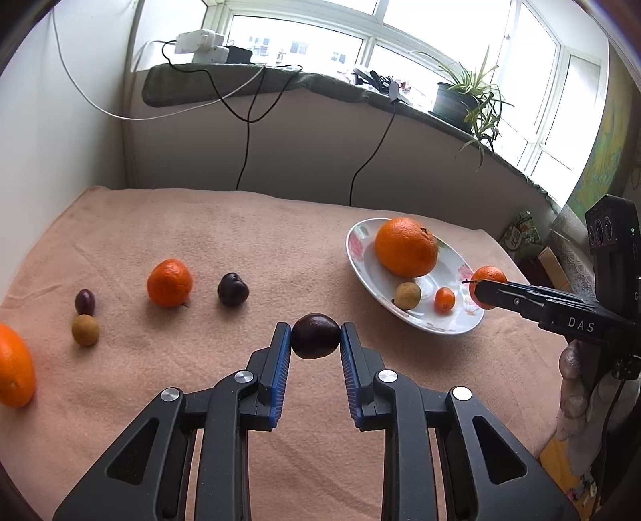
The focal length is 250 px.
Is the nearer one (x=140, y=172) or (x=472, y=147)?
(x=140, y=172)

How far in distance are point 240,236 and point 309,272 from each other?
0.086 m

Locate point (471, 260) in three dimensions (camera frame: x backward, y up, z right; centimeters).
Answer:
(-35.9, 1.0, 26.4)

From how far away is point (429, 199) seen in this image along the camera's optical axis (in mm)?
563

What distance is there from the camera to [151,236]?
0.740 ft

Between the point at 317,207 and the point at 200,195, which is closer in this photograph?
the point at 200,195

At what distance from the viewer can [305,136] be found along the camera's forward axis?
0.411 m

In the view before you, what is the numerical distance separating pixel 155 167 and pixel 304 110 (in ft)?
1.020

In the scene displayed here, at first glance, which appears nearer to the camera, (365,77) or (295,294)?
(295,294)

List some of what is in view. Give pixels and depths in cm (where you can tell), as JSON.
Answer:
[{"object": "tangerine", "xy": [169, 282], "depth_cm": 16.3}, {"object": "brown longan", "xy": [407, 295], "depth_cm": 22.3}, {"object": "small dark fruit", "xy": [85, 301]}, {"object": "potted plant", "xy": [465, 96], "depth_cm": 38.9}, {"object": "dark plum", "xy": [315, 336], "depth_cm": 10.7}, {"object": "pink towel", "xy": [240, 240], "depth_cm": 25.5}]

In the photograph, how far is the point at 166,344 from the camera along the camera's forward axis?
6.07 inches

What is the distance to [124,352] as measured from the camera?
0.445 ft

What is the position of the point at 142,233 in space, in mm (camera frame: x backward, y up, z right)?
(-226, 38, -194)

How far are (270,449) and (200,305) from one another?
126mm

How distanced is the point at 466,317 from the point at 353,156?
0.370 metres

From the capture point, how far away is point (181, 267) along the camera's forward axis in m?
0.176

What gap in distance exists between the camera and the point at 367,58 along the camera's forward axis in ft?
2.820

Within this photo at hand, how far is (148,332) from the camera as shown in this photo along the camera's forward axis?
15.4cm
